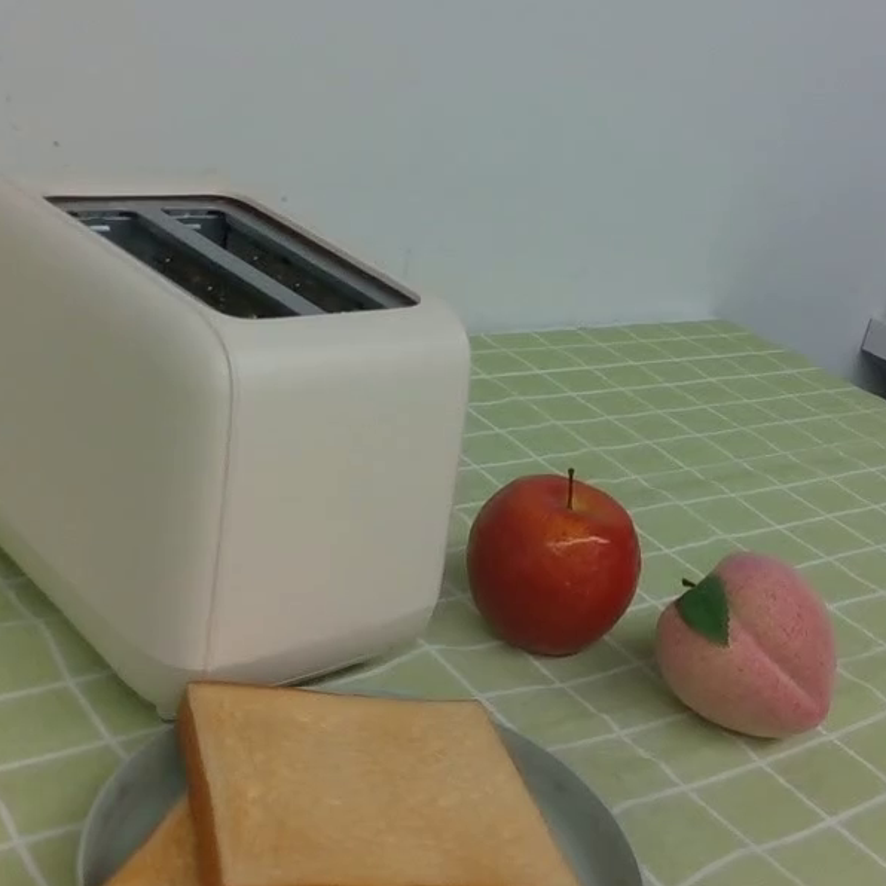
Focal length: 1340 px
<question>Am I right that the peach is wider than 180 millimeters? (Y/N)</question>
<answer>N</answer>
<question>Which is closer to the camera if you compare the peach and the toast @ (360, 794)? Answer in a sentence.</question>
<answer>That's the toast.</answer>
